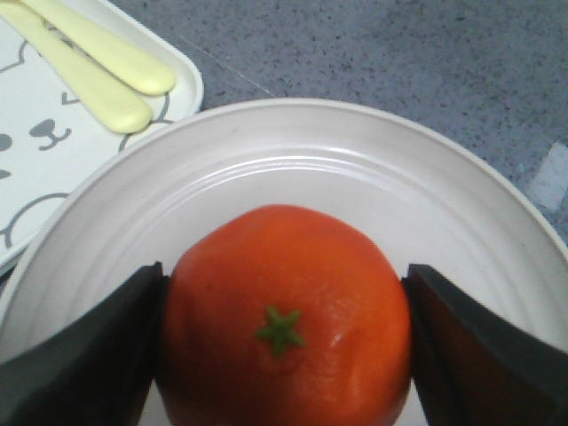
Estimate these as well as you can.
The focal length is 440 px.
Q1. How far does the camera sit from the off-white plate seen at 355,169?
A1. The z-distance from the camera to the off-white plate seen at 355,169 is 7.4 in.

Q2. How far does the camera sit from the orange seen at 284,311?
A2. The z-distance from the camera to the orange seen at 284,311 is 3.4 in.

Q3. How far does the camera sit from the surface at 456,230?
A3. The z-distance from the camera to the surface at 456,230 is 7.2 in.

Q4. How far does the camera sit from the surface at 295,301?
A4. The z-distance from the camera to the surface at 295,301 is 3.5 in.

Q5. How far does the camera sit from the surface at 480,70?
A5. The z-distance from the camera to the surface at 480,70 is 9.4 in.

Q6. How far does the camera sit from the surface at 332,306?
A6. The z-distance from the camera to the surface at 332,306 is 3.5 in.

